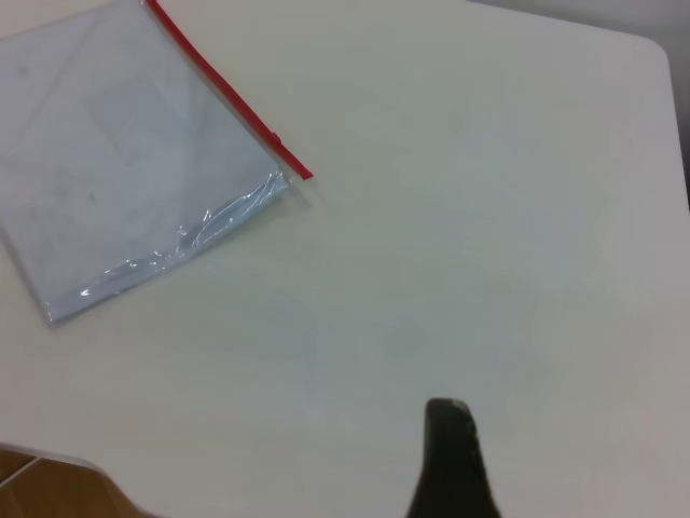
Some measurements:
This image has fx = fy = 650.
[request] Say whether the spot at (543, 465) sits closer to the lens than the spot at (298, 225) does.
[reply] yep
[request] Which is further into the scene, the spot at (343, 128) or the spot at (320, 360)? Reply in plain English.
[reply] The farther one is the spot at (343, 128).
[request] Has the spot at (374, 212) got more than 10 in of space between it and the camera?
[reply] yep
[request] What's the length of the vector from the spot at (402, 245) to the spot at (542, 198)? Reply in plain English.
[reply] roughly 5.5 in
